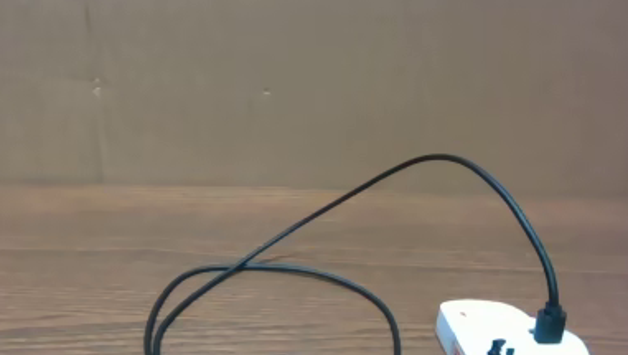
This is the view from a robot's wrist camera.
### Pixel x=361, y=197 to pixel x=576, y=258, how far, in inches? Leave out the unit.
9

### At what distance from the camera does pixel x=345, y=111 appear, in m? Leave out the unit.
0.62

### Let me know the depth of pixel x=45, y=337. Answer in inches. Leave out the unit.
14

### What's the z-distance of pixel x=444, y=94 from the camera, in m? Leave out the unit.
0.62

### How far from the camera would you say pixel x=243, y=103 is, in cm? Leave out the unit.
60

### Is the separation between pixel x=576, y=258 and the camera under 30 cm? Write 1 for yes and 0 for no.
0

